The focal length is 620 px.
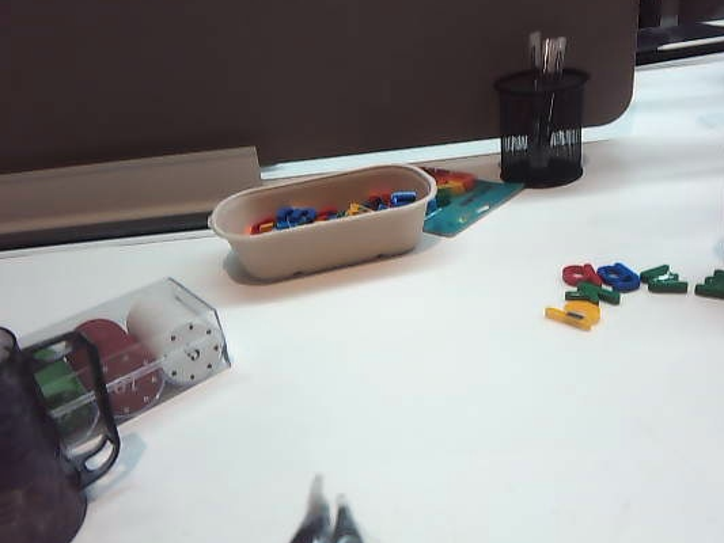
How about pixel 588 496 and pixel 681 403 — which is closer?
pixel 588 496

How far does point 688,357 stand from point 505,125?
1.110ft

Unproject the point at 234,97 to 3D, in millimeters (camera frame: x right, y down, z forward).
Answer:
(-142, -194, 696)

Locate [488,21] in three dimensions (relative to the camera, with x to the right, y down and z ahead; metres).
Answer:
(0.132, -0.262, 0.645)

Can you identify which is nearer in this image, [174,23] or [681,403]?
[681,403]

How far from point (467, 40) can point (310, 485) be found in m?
0.513

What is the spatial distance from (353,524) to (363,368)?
0.119 m

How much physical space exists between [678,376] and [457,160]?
0.426m

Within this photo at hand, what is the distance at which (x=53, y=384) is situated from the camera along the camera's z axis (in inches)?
13.54

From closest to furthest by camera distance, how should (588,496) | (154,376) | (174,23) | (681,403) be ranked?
1. (588,496)
2. (681,403)
3. (154,376)
4. (174,23)

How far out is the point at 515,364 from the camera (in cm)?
37.1

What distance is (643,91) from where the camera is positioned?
88.2 cm

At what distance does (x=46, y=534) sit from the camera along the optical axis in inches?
11.29

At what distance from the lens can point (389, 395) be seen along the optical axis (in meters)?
0.362

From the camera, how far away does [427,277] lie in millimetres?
482

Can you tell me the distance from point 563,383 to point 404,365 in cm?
9.6

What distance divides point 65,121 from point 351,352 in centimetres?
50.4

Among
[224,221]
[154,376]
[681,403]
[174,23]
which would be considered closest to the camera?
[681,403]

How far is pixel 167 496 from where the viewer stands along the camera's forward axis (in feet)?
1.044

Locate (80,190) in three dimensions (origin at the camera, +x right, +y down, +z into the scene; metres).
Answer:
(-0.318, -0.091, 0.717)

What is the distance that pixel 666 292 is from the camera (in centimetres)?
41.6

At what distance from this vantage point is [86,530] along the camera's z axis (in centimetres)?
30.6

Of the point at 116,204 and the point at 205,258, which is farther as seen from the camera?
the point at 116,204
